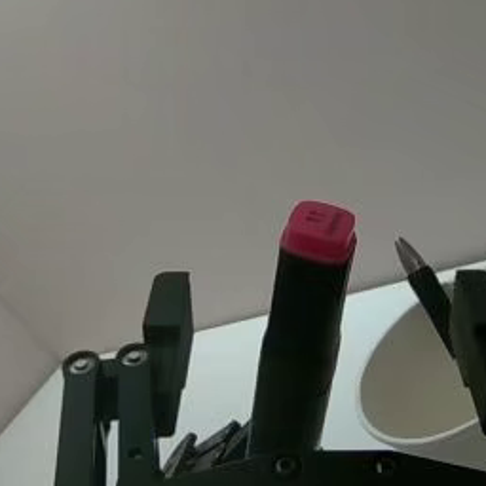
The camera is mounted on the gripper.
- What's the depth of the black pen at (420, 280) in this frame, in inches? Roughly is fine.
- 13 inches
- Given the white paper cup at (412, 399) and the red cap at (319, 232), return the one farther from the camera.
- The white paper cup
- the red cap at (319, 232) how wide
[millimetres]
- 13 millimetres
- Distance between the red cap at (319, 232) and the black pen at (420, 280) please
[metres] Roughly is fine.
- 0.19 metres
